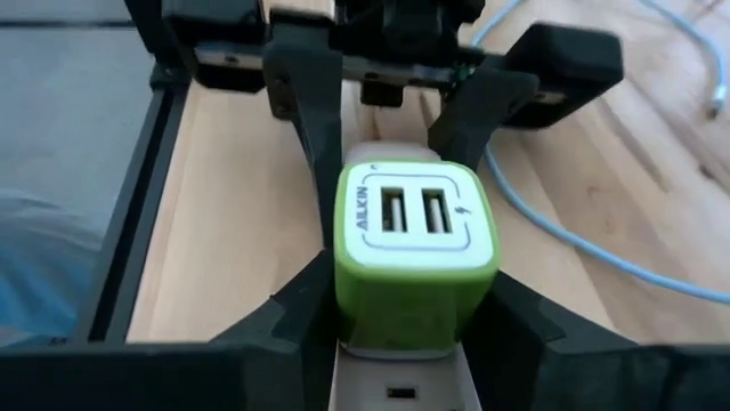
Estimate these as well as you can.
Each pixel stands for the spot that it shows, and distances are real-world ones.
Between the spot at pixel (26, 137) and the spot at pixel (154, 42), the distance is 134.2 centimetres.
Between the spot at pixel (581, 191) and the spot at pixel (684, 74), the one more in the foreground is the spot at pixel (581, 191).
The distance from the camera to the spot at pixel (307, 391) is 6.0 centimetres.
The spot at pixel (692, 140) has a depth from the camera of 21.8 centimetres.
